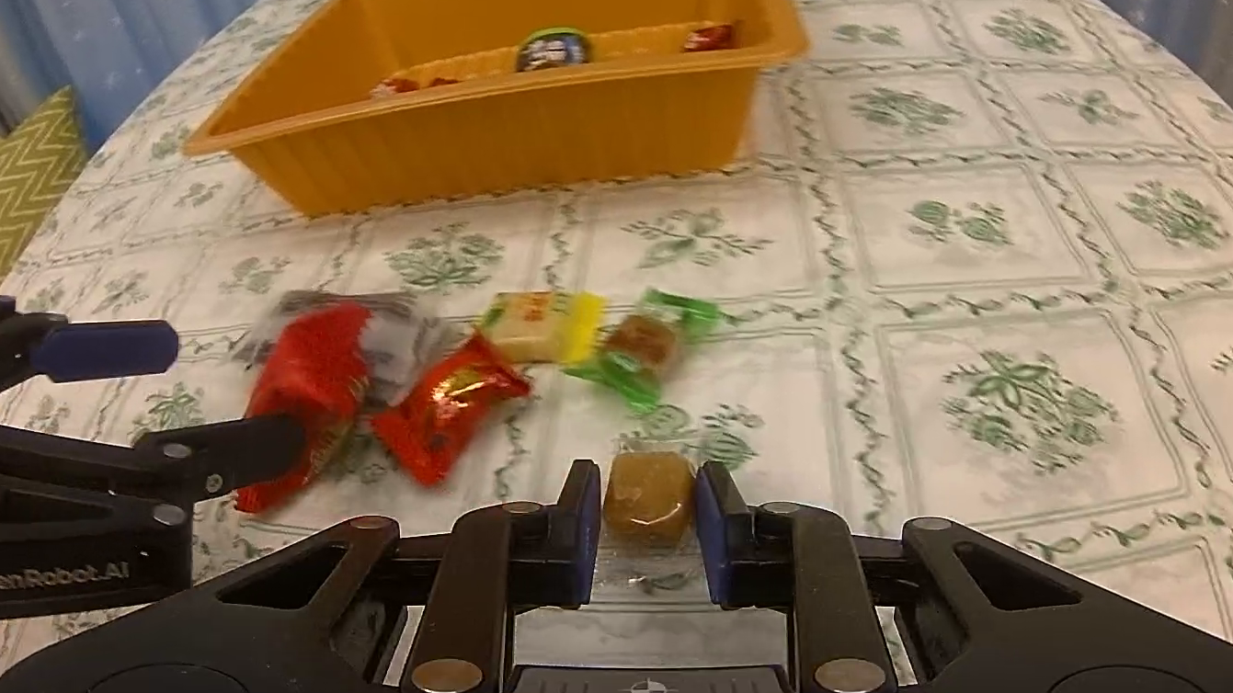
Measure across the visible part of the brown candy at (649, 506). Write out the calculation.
Physical size ≈ 1.9 cm
Edge pixels: (649, 452), (649, 546)
Apparent size = 546 − 452 = 94 px
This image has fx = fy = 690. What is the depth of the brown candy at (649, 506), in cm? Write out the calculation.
Depth = focal length × physical size ÷ apparent size = 690 × 1.9 ÷ 94 = 13.9 cm
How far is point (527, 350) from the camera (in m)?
0.213
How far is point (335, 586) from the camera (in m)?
0.070
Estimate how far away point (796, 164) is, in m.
0.279
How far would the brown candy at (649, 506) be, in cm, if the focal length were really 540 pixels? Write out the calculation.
Depth = focal length × physical size ÷ apparent size = 540 × 1.9 ÷ 94 = 10.9 cm
